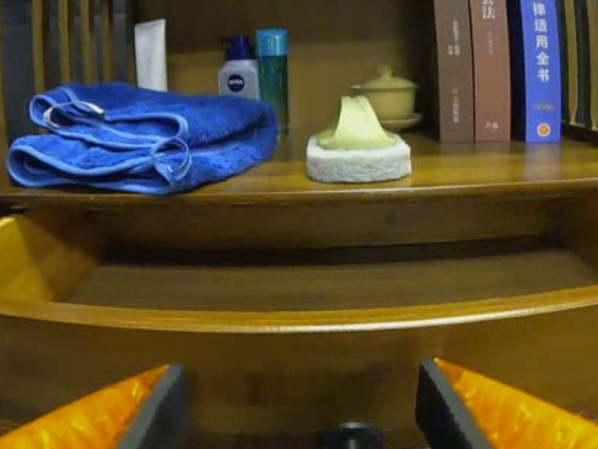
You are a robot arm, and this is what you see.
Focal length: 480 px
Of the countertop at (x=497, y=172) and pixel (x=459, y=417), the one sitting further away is the countertop at (x=497, y=172).
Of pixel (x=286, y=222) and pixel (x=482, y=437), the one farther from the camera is pixel (x=286, y=222).
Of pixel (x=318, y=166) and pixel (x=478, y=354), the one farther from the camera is pixel (x=318, y=166).
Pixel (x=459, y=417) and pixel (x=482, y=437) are 13 mm apart.
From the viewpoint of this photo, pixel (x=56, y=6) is 409 mm away.
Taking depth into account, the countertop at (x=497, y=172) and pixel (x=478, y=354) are 211 mm apart.
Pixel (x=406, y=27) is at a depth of 582 mm.
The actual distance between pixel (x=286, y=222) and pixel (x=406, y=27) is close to 361 mm.
